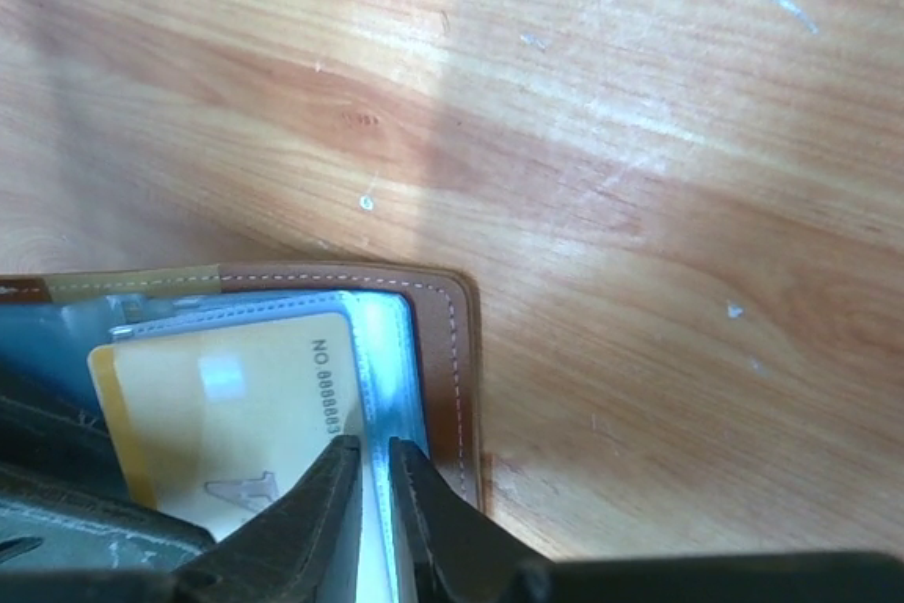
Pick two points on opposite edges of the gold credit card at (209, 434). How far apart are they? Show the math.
Real size ≈ 5.4 cm
Endpoints: (115, 448), (362, 412)
Apparent size = √((362 - 115)² + (448 - 412)²) = 250 px
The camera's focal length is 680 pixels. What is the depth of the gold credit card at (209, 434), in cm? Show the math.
Distance = focal length × real size / apparent size = 680 × 5.4 / 250 = 14.7 cm
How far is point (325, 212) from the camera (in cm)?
14.0
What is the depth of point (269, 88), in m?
0.135
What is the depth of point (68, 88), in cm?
17.7
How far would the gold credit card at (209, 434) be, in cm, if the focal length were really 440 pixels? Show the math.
Distance = focal length × real size / apparent size = 440 × 5.4 / 250 = 9.5 cm
